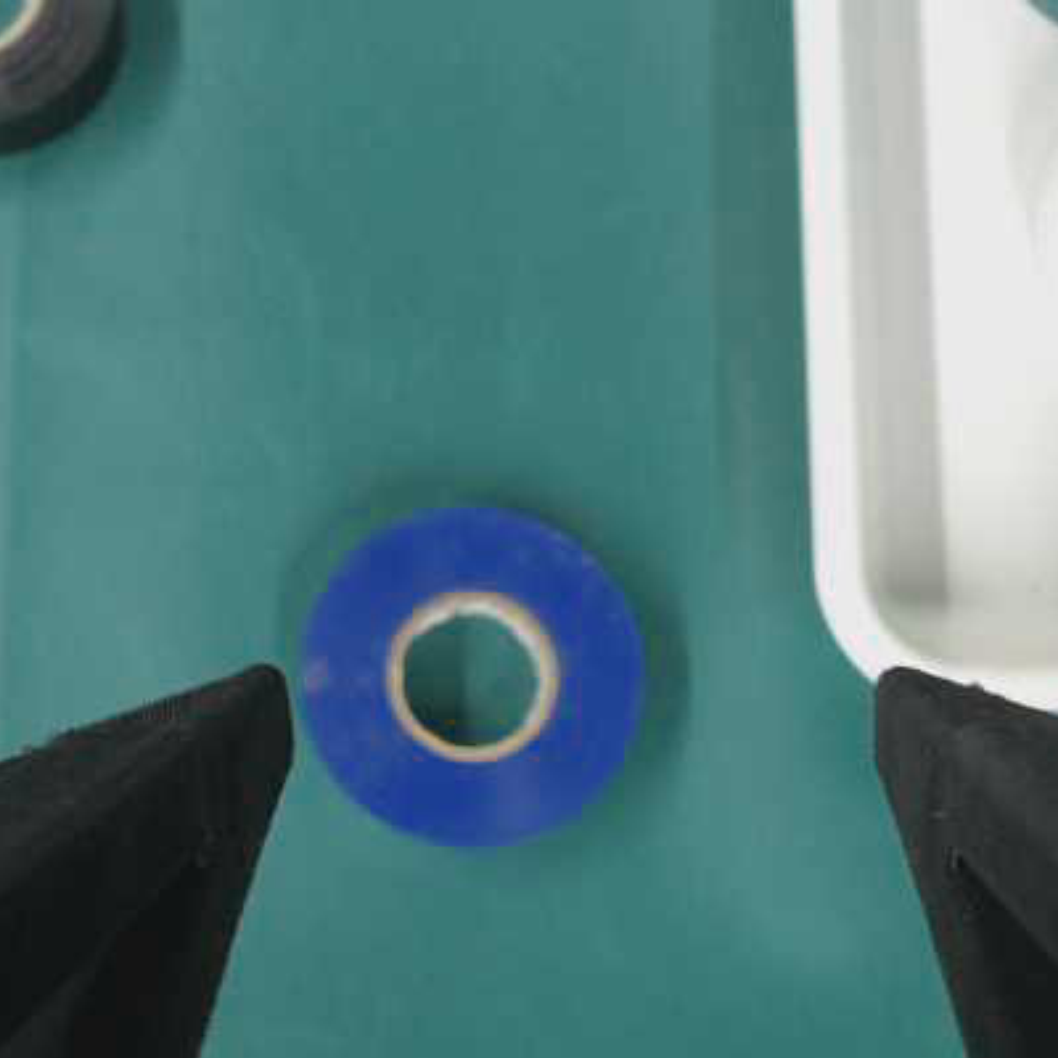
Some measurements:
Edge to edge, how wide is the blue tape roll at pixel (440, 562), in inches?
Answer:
2.9 in
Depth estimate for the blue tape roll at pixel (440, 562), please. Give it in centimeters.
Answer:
37.6 cm
